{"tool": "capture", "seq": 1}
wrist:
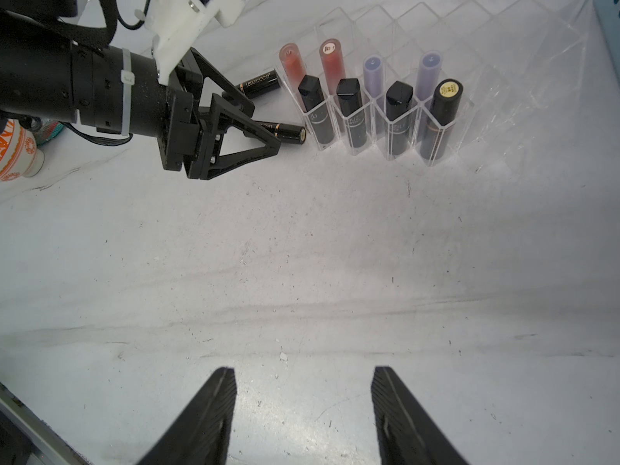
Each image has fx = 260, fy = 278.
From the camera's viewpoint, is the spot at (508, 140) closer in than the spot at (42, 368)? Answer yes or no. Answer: Yes.
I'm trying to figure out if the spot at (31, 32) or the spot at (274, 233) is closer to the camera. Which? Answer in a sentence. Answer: When the spot at (31, 32) and the spot at (274, 233) are compared by distance to the camera, the closer is the spot at (31, 32).
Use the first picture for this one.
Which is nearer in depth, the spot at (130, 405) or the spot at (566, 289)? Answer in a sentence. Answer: Weighing the spot at (130, 405) against the spot at (566, 289) for camera distance, the nearer is the spot at (566, 289).
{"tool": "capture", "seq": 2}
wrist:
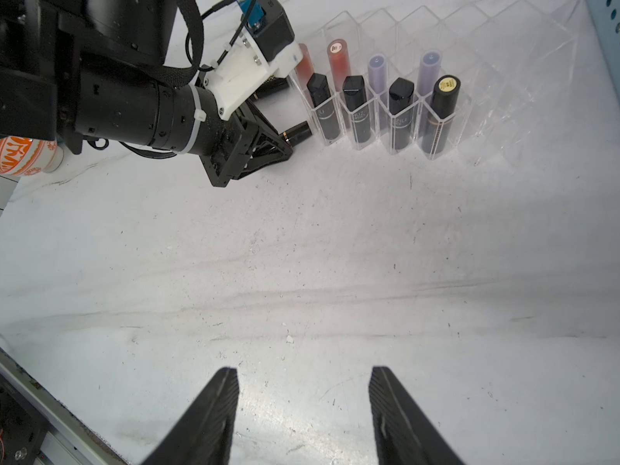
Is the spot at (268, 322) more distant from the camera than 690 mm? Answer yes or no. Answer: No.
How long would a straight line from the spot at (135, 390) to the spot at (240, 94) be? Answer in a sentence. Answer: Measured point to point, the spot at (135, 390) and the spot at (240, 94) are 339 mm apart.
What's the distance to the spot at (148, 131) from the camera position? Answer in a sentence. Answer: From where the picture was taken, the spot at (148, 131) is about 190 mm away.
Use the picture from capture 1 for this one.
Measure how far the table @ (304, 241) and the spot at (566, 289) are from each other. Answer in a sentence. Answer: The spot at (566, 289) lies at a distance from the table @ (304, 241) of about 227 mm.
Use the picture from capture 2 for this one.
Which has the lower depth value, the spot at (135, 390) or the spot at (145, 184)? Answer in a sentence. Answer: For the spot at (135, 390) versus the spot at (145, 184), closer to the camera is the spot at (135, 390).
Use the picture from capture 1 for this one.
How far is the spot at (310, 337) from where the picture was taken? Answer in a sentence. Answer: The spot at (310, 337) appears at a camera distance of 258 mm.
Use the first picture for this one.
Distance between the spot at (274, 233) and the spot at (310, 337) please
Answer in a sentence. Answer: The spot at (274, 233) and the spot at (310, 337) sit about 112 mm from each other.
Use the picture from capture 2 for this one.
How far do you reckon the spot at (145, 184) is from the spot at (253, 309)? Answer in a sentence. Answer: Taking depth into account, the spot at (145, 184) and the spot at (253, 309) are 263 mm apart.
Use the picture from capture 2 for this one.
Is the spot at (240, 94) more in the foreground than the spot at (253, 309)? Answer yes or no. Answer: Yes.
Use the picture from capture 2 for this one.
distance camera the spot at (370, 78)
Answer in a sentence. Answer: Looking through the camera, the spot at (370, 78) is about 243 mm away.
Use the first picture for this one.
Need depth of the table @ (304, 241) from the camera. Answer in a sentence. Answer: The camera depth at the table @ (304, 241) is 285 mm.
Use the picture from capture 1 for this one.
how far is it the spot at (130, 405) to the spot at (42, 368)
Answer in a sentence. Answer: The Euclidean distance from the spot at (130, 405) to the spot at (42, 368) measures 165 mm.
